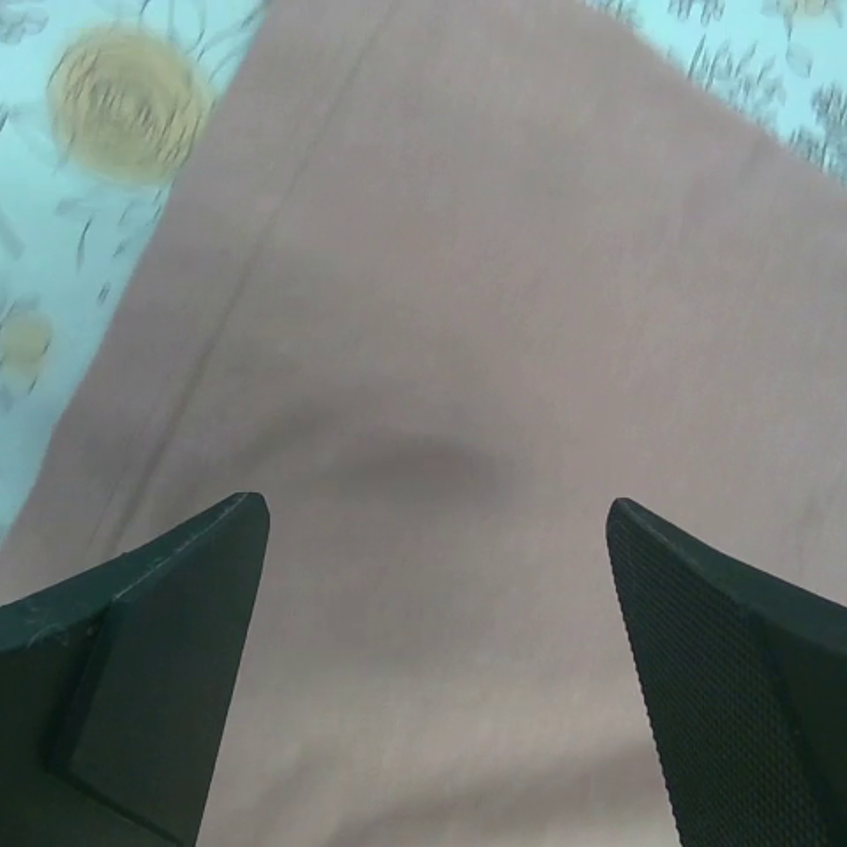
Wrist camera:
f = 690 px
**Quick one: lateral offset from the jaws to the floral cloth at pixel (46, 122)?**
9.7 cm to the left, approximately.

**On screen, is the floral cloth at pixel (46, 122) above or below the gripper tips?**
The floral cloth at pixel (46, 122) appears above the gripper tips in the image.

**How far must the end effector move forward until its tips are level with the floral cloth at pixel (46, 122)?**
About 8.7 cm along the axis.

